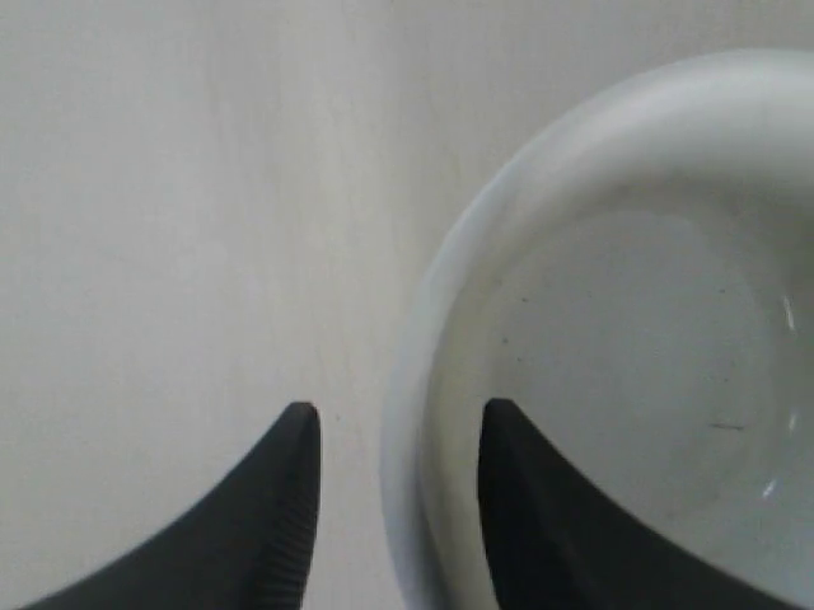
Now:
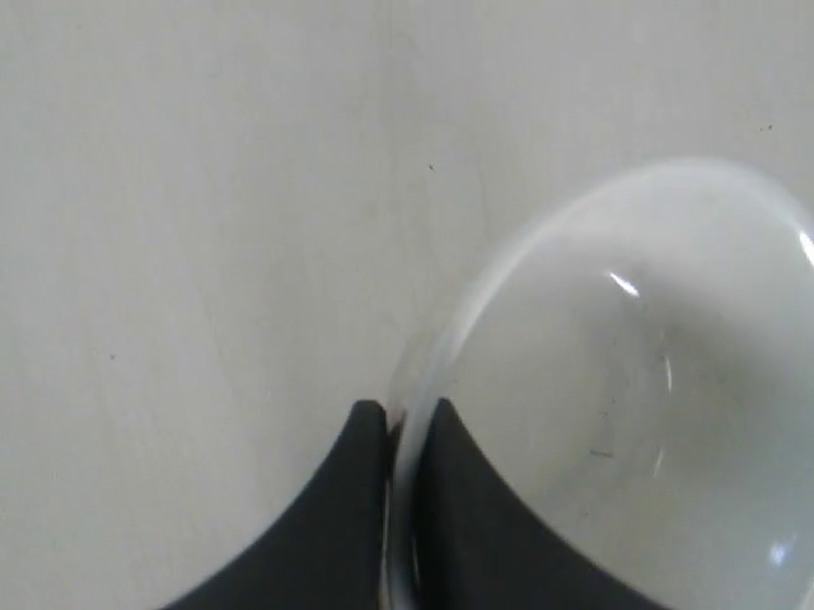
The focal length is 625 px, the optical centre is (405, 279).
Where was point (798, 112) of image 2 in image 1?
out of view
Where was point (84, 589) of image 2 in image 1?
out of view
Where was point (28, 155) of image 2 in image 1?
[195, 103]
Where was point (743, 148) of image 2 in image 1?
out of view
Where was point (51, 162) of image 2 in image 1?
[228, 116]
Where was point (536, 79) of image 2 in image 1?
out of view
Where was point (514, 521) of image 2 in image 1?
on the gripper
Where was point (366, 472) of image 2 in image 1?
on the gripper
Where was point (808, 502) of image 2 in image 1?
out of view
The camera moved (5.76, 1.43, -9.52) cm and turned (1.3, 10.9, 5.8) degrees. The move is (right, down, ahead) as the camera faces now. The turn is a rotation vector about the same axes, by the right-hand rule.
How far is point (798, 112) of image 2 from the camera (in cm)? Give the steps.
Same point in image 1: out of view, so can't triangulate
Estimated depth: about 35.2 cm
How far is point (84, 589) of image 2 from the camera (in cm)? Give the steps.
Same point in image 1: out of view, so can't triangulate
Estimated depth: about 22.9 cm
